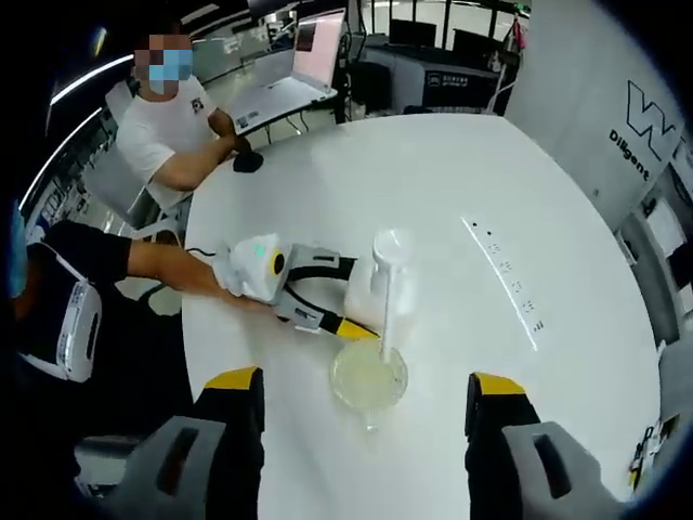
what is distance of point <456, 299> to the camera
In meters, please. 0.320
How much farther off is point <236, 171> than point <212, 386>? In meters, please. 0.409
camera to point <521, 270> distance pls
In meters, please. 0.340
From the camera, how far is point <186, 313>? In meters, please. 0.313
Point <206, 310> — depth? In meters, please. 0.318
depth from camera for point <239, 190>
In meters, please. 0.452
